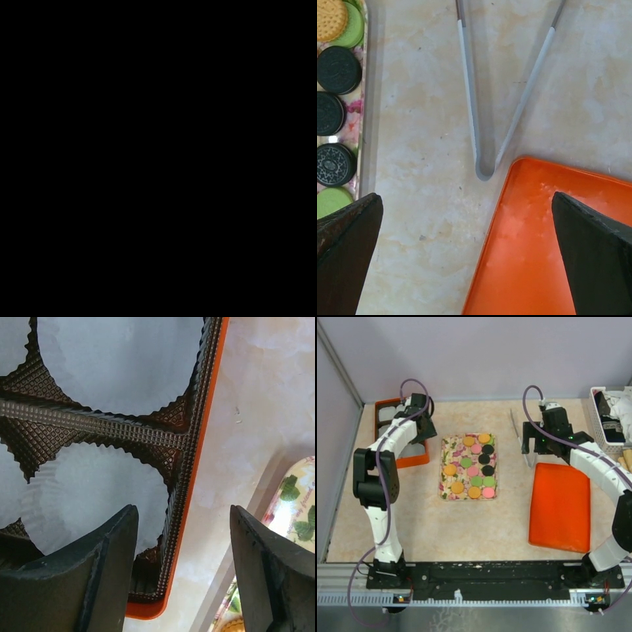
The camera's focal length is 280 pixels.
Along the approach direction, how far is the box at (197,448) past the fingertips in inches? about 1.3 in
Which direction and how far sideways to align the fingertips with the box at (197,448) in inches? 0.3 in to the right
